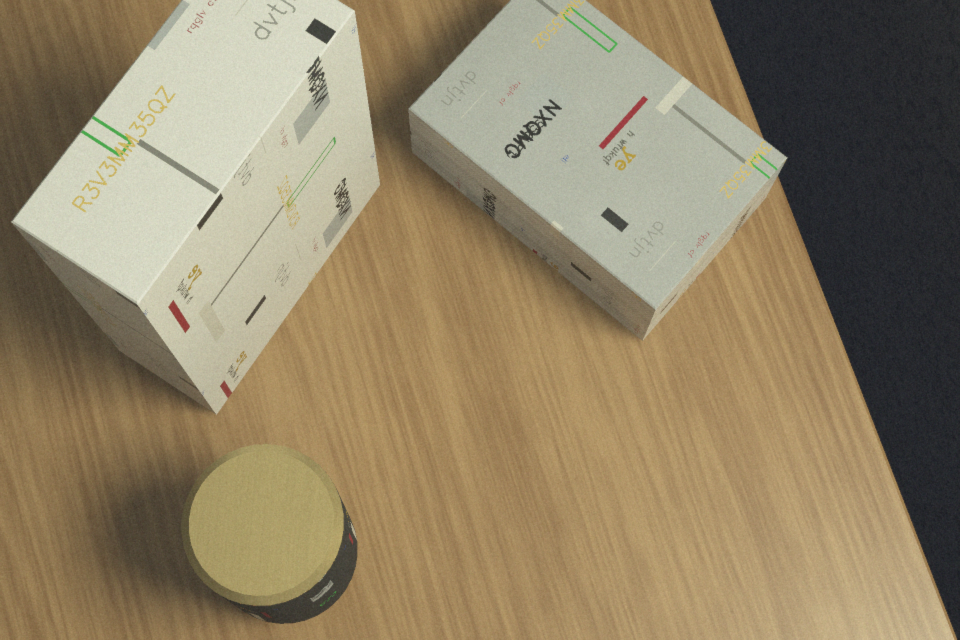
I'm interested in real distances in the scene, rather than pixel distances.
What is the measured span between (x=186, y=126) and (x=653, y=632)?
35.9 centimetres

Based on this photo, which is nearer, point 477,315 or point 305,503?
point 305,503

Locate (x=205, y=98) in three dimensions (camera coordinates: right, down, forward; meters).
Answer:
(-0.114, -0.092, 0.679)

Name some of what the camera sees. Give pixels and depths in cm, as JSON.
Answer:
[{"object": "can", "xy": [270, 533], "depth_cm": 74.0}]

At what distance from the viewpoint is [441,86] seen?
2.777 ft

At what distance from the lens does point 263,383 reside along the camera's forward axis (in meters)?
0.871

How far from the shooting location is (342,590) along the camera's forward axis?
82.8 cm

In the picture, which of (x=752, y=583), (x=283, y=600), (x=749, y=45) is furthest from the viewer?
(x=749, y=45)

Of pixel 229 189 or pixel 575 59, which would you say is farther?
pixel 575 59

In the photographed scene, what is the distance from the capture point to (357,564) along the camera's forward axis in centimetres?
84.6

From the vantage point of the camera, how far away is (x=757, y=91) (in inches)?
55.70

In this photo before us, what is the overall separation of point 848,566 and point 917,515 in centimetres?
51.3

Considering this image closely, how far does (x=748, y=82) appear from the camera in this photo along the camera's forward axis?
143.3cm

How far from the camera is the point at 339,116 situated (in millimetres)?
758

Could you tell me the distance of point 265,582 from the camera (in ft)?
2.408

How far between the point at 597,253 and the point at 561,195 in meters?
0.036

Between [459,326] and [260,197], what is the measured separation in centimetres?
19.0

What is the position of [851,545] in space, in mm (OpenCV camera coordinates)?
(194, 118, 851)
